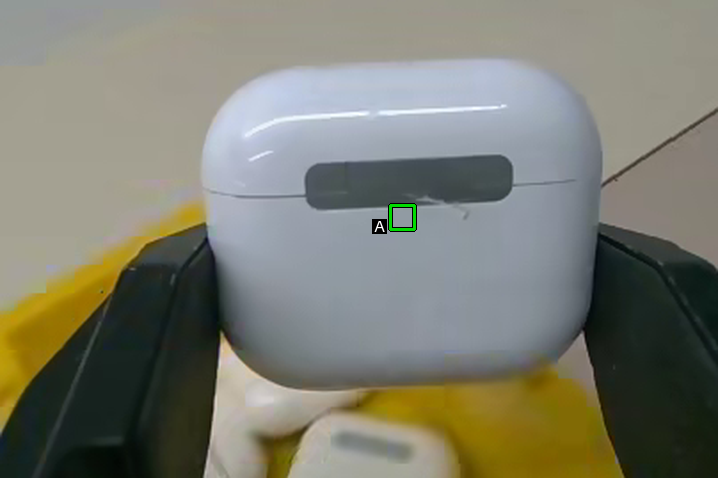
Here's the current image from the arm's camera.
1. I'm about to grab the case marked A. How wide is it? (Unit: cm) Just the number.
4.8
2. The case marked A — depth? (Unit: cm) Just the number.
8.4
